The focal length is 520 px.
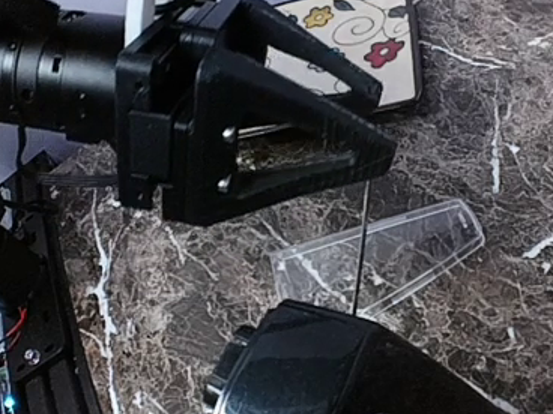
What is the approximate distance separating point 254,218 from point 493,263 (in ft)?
0.607

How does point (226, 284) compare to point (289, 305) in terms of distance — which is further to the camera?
point (226, 284)

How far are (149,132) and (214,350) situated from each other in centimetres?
21.4

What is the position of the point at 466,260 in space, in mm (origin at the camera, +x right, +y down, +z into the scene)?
(121, 35, 312)

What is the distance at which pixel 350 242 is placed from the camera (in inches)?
14.01

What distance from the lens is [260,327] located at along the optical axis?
0.364ft

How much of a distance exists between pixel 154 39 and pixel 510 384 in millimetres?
249

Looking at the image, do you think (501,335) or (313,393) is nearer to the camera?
(313,393)

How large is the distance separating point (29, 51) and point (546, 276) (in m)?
0.300

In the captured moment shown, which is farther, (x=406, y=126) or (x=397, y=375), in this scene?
(x=406, y=126)

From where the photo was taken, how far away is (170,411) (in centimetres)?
32.8

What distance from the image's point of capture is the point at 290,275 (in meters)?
0.358

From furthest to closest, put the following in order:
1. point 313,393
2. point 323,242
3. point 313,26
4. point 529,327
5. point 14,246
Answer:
point 313,26 > point 14,246 > point 323,242 > point 529,327 > point 313,393

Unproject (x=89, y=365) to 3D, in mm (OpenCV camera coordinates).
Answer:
(-148, 126, 378)

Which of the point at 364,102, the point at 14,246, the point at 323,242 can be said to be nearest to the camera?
the point at 364,102

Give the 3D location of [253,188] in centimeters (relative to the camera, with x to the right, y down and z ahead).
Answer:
(-0.9, -0.7, 19.4)

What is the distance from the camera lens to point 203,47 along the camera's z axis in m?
0.174

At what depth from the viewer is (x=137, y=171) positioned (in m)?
0.182

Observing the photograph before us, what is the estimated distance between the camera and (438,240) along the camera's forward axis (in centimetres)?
32.9

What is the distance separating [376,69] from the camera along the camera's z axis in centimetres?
43.8

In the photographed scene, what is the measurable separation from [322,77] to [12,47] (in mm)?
313

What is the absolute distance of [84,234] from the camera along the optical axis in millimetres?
475

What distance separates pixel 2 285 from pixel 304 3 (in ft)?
1.404
